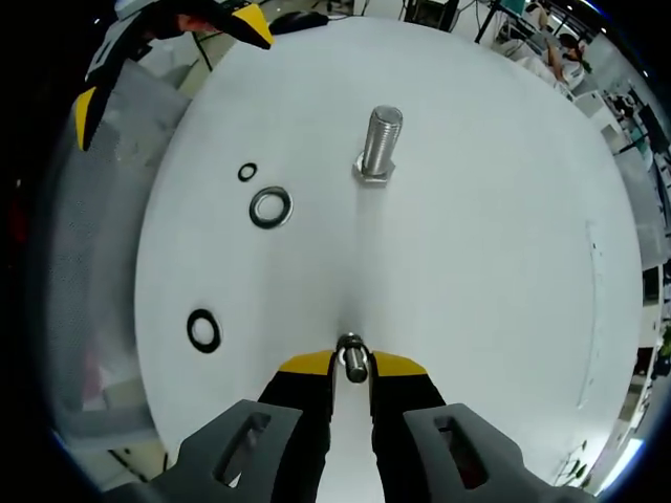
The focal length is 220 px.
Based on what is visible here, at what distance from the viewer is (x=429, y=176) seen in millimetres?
172

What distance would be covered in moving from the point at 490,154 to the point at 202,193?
28.8cm

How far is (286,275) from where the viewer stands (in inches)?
6.08

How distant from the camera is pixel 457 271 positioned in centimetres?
15.8

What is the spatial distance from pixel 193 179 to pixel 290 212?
0.366 feet

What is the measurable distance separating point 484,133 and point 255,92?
0.877ft

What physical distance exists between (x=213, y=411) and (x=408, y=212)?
23.4 cm

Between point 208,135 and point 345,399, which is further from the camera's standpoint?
point 208,135

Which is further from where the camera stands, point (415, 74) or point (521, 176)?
point (415, 74)

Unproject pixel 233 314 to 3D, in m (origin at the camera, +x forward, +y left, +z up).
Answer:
(0.148, 0.082, -0.044)

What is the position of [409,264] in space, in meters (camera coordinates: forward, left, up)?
(0.158, -0.048, -0.006)

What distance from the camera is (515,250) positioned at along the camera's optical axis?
0.162 m

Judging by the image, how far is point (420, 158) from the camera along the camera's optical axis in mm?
175

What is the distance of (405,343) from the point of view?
0.482 ft

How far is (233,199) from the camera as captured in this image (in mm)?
165

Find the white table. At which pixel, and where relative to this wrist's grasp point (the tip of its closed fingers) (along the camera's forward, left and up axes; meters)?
[494, 211], offset (0.043, -0.135, 0.104)

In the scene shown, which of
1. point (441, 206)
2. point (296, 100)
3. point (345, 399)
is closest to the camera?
point (345, 399)

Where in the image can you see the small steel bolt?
(351, 355)

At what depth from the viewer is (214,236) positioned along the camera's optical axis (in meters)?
0.159
